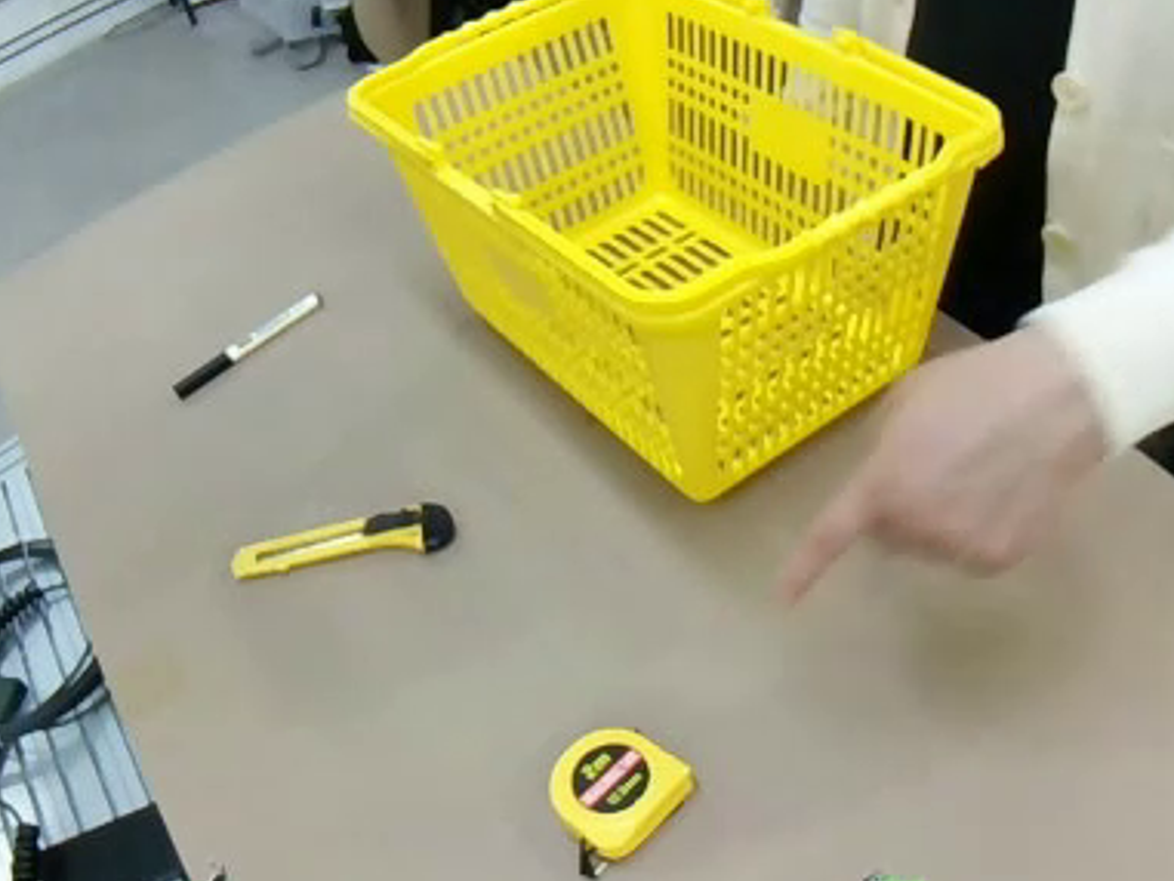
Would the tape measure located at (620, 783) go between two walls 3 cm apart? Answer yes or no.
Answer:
No.
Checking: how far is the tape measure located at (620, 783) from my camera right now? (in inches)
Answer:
21.0 in.
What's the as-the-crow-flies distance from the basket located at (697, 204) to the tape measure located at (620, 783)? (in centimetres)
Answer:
48.3 cm.
